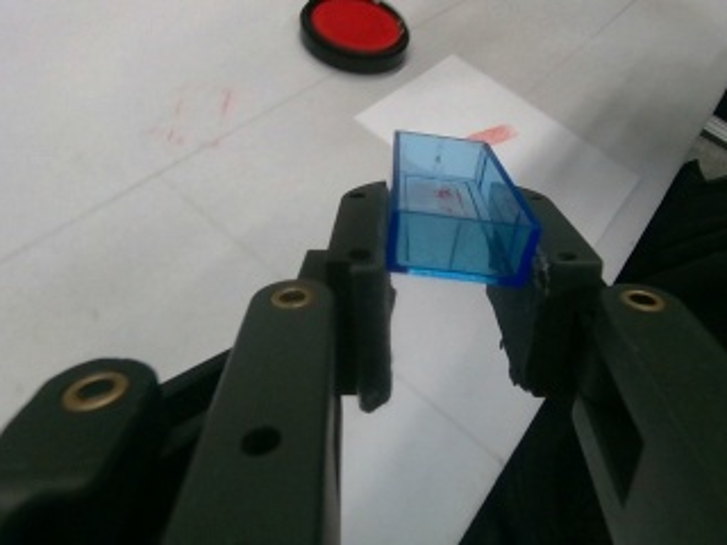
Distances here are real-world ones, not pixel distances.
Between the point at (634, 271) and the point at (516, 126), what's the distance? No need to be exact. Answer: About 0.11 m
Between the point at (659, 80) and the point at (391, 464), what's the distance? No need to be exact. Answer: About 0.36 m
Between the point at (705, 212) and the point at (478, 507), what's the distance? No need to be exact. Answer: About 0.22 m
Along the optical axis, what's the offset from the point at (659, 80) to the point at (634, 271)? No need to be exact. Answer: About -0.10 m
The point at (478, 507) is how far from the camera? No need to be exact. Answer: About 0.18 m
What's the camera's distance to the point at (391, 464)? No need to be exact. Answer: About 0.18 m
